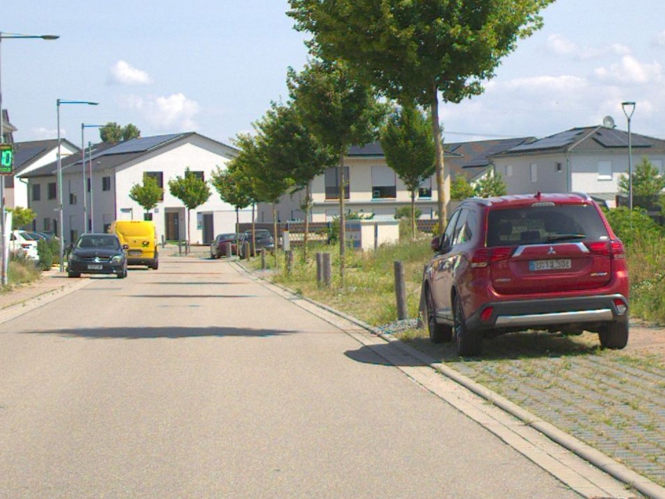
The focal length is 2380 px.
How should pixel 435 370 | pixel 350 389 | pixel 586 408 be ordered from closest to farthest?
pixel 586 408 → pixel 350 389 → pixel 435 370

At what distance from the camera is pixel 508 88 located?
31.5 metres

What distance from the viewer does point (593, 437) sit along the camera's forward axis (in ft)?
53.3

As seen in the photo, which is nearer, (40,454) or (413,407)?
(40,454)

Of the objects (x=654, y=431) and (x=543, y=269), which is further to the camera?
(x=543, y=269)

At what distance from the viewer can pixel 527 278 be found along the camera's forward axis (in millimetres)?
24271

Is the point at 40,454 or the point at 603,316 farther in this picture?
the point at 603,316

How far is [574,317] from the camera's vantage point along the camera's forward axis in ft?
79.5

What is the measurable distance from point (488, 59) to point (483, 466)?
648 inches

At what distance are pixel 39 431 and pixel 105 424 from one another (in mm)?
718

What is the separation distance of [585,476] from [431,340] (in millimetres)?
13720

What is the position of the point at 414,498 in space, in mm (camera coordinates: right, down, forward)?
(447, 1353, 13008)

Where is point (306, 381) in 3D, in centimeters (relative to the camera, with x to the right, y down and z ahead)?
(-25, 122, 2215)

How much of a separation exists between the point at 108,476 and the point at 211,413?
14.4 feet

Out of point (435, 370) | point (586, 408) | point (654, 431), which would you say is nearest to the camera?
point (654, 431)

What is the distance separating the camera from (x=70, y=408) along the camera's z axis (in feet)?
62.0

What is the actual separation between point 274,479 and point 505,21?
17.5 meters

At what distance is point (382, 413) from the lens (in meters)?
18.4

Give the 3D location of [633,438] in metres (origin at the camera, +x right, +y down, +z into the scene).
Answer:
(2.04, 1.27, 16.18)

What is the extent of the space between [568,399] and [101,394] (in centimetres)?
409

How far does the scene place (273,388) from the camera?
21200 millimetres

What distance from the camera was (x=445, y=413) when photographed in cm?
1838

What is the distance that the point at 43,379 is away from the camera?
22256 mm
